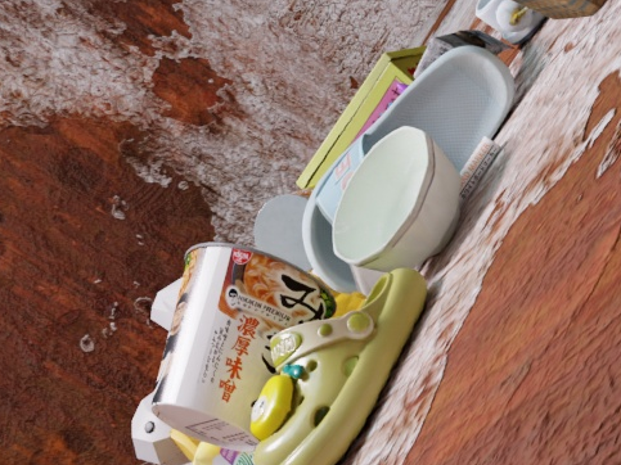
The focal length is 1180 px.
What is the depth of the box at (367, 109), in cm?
150.6
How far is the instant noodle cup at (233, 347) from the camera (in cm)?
88.3
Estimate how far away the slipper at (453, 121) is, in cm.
99.8
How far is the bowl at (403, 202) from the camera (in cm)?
90.6
